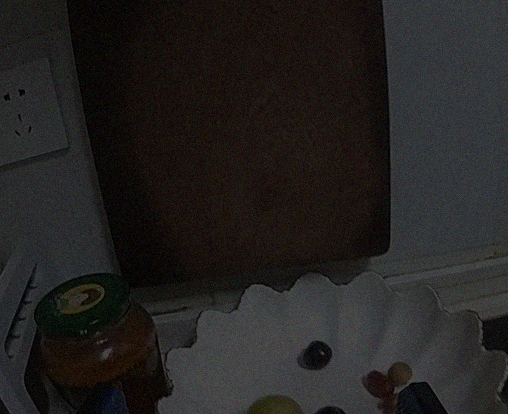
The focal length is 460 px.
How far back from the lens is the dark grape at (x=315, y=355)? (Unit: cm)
I'd say 42.1 centimetres.
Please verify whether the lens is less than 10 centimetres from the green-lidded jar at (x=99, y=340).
no
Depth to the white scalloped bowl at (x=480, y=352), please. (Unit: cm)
The white scalloped bowl at (x=480, y=352) sits about 34.7 centimetres away.
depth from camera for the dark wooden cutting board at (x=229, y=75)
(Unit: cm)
The dark wooden cutting board at (x=229, y=75) sits about 38.1 centimetres away.
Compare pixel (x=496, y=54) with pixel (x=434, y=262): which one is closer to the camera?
Pretty sure it's pixel (x=496, y=54).
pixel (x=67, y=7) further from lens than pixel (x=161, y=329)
no
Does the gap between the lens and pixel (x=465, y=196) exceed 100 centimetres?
no
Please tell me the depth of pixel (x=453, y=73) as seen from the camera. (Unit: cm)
Maybe 42.3 centimetres.
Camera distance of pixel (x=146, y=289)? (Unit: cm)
About 48.0 centimetres from the camera.
